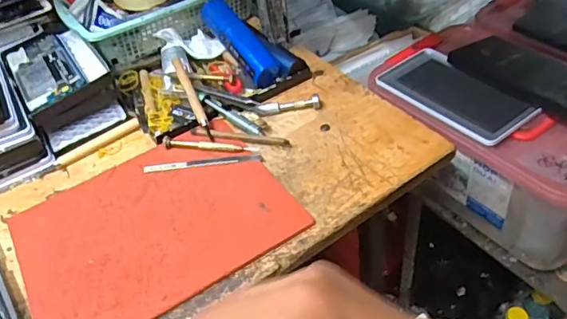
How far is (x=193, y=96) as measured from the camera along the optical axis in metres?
0.57

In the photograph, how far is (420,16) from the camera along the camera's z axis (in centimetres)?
86.8

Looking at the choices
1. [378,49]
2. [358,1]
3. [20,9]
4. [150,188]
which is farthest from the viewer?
[358,1]

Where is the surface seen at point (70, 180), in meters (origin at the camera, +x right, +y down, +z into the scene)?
(-0.236, 0.023, 0.554)

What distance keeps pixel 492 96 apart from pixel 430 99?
0.07m

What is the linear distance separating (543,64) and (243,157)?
384mm

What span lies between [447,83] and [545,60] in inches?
4.76

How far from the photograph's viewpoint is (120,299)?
43.3 cm

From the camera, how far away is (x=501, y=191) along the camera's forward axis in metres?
0.56

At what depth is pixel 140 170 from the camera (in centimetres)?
54.1

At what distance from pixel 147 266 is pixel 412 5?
65.2 cm

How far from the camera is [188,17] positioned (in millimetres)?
684

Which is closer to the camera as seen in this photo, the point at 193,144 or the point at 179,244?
the point at 179,244

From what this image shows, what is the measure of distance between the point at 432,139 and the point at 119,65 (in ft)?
1.34

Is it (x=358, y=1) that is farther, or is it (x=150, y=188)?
(x=358, y=1)

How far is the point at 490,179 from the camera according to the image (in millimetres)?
566

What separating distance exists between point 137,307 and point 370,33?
1.888 ft

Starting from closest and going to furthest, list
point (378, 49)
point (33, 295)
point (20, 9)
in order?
point (33, 295) < point (20, 9) < point (378, 49)

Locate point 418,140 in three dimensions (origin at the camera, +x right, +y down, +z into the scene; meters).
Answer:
(0.144, -0.020, 0.531)

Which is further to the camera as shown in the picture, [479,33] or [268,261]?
[479,33]

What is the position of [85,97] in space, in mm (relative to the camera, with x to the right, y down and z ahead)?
(-226, -71, 572)

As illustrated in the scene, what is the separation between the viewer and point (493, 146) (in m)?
0.54

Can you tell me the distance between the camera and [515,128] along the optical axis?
1.824ft
